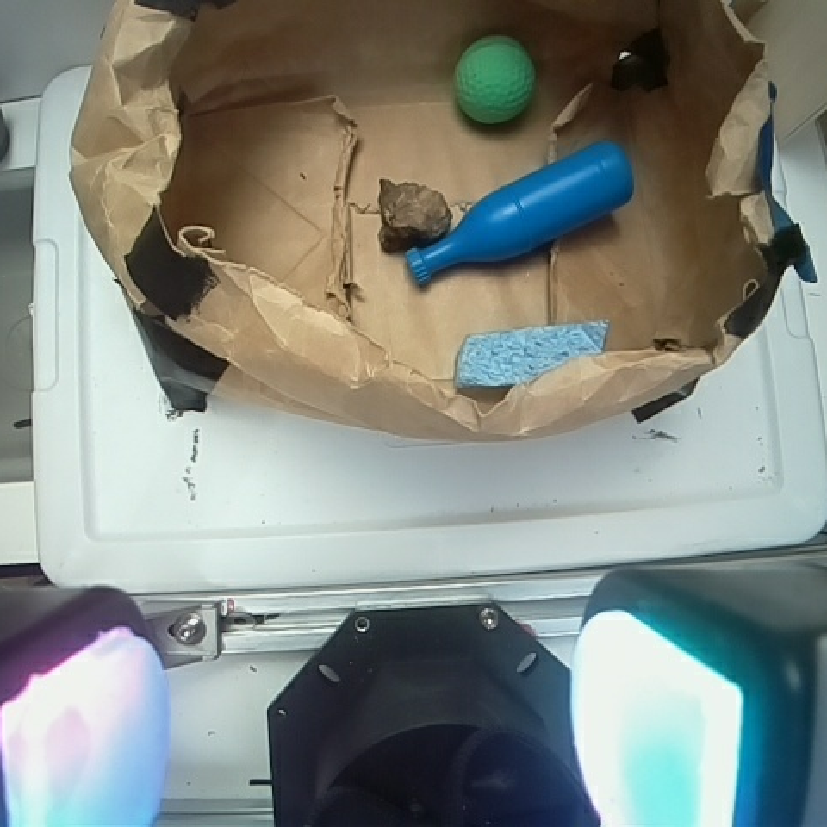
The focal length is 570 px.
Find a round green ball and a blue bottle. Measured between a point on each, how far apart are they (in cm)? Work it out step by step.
Round green ball: at (493, 81), depth ≈ 26.6 cm
Blue bottle: at (524, 211), depth ≈ 26.2 cm
Offset across the image ≈ 6.7 cm
Depth offset = 26.6 - 26.2 = 0.4 cm
Straight-line distance = √(offset across the image² + depth offset²) = √(6.7² + 0.4²) = 6.7 cm
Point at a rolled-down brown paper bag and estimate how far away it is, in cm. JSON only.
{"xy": [121, 155], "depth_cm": 20.4}
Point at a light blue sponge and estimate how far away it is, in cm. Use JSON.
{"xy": [531, 354], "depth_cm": 26.0}
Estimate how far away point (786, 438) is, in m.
0.28
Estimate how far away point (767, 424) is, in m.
0.28
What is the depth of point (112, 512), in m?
0.29
